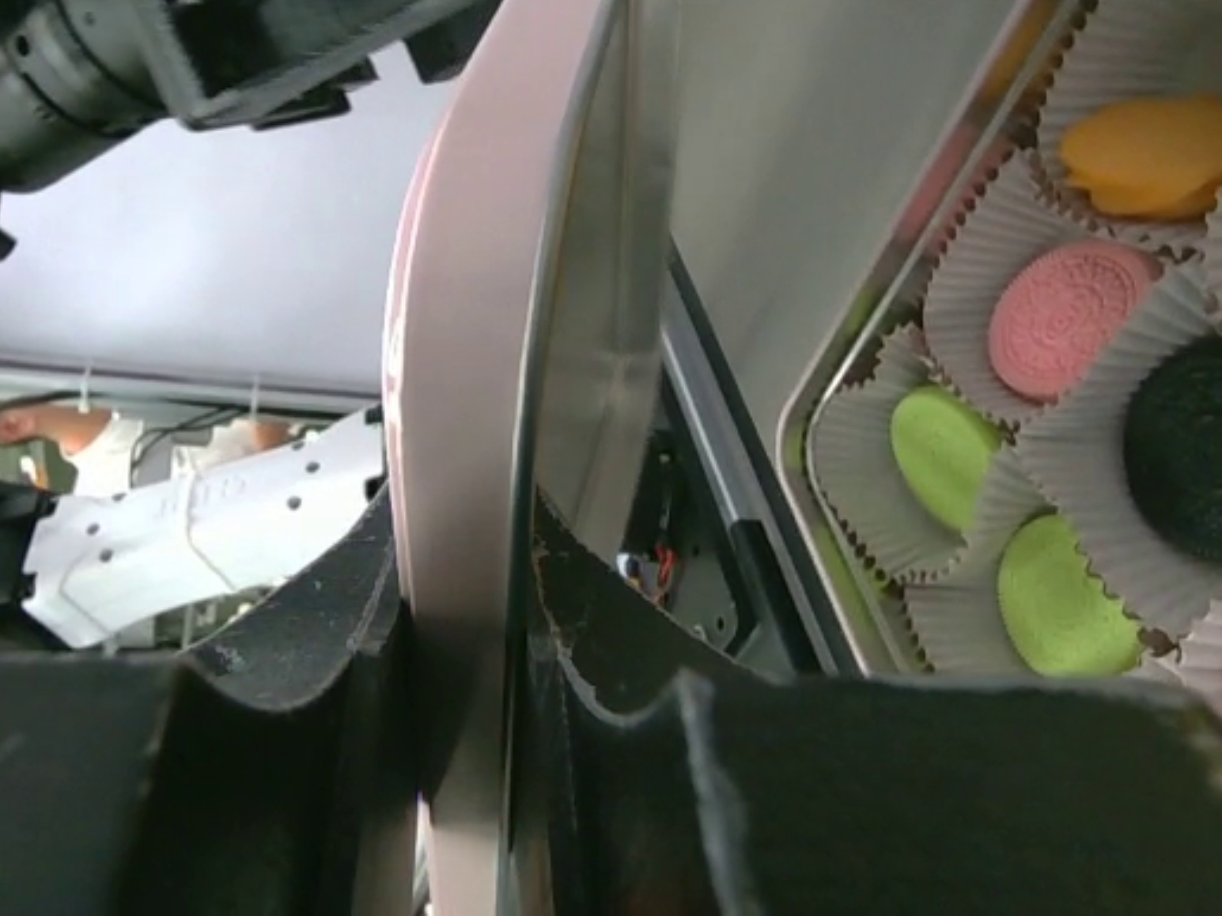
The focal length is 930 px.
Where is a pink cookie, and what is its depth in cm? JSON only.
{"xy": [1078, 293], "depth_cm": 22.2}
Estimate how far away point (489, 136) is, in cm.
8.8
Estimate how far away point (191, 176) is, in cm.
69.3
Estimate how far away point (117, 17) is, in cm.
24.4
